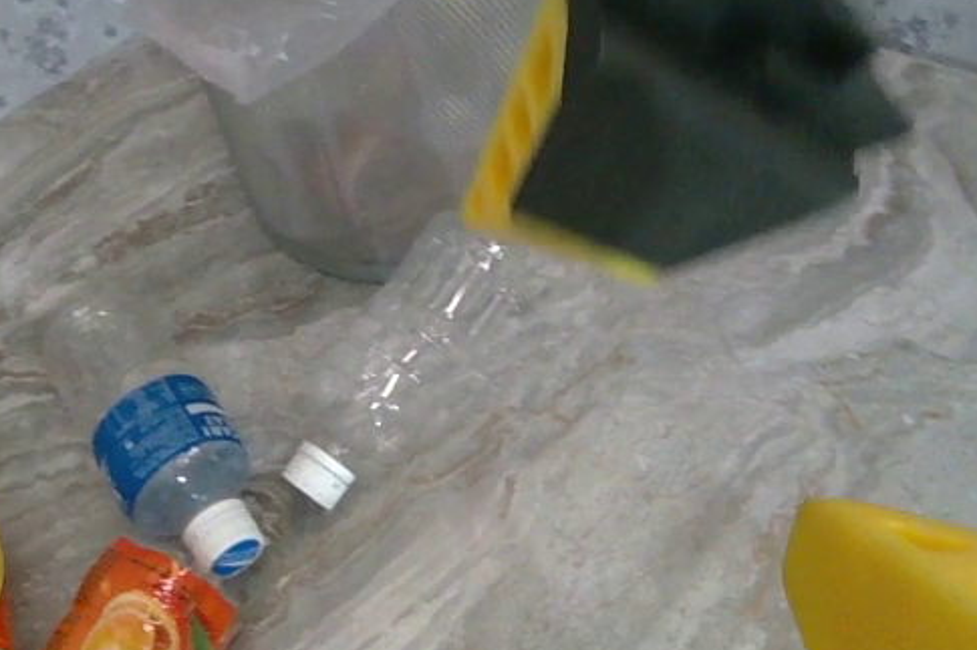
Operator: To tow the blue-labelled bottle at [170, 451] toward the nearer side edge of the picture, do you pull it left?
Robot: yes
Operator: If the camera pans left, does the white cap at [313, 471] leave the frame later or earlier than whatever is at the centre right now?
Robot: later
Operator: When laying out callouts, which side of the blue-labelled bottle at [170, 451], right or left, is farther from the gripper?
Robot: left
